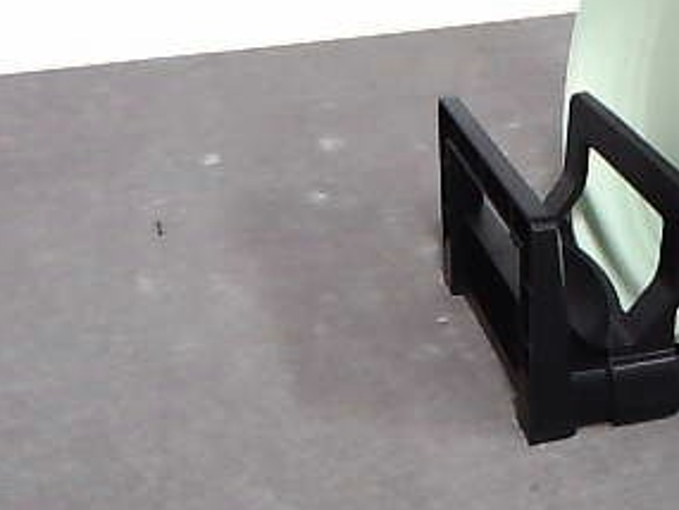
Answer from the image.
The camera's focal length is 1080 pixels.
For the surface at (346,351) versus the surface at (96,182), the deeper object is the surface at (96,182).
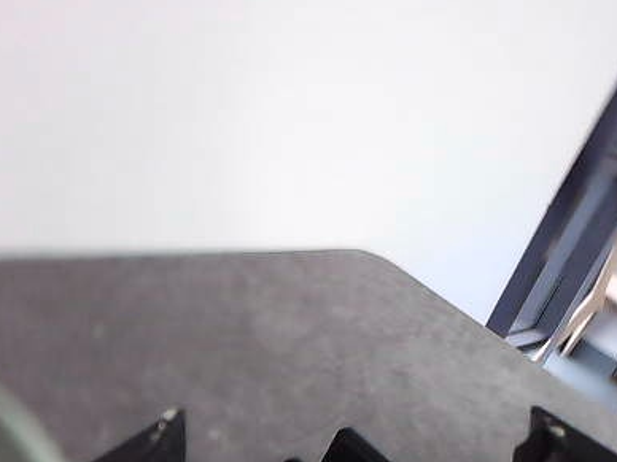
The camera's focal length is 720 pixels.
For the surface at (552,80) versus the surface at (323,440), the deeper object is the surface at (552,80).
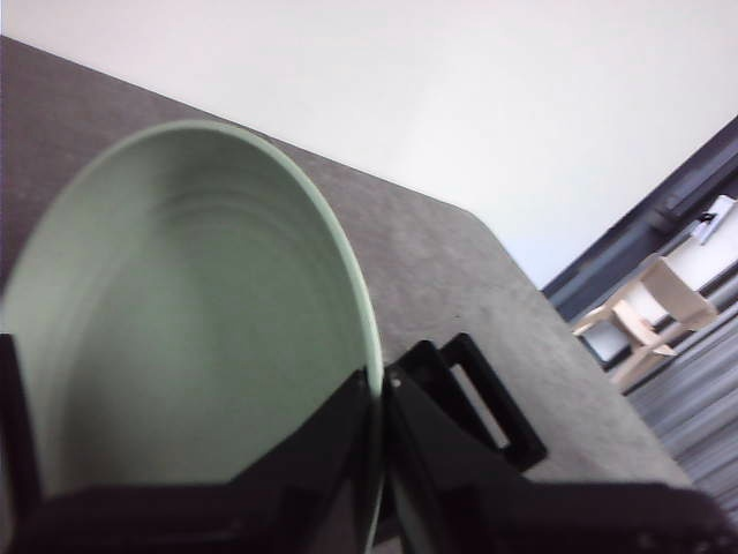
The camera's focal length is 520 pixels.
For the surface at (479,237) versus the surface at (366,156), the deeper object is the surface at (479,237).
